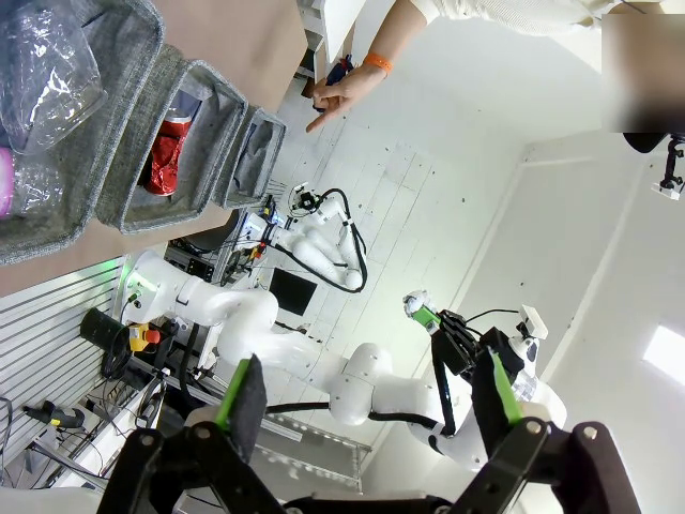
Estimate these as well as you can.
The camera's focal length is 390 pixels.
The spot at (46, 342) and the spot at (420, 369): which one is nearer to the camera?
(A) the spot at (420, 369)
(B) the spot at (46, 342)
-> B
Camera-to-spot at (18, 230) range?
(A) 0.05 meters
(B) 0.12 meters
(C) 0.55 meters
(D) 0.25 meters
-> D
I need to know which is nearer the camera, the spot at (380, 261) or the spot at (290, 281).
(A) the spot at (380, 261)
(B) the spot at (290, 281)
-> B
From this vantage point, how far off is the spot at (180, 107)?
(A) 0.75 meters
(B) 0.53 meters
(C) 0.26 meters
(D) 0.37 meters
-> B
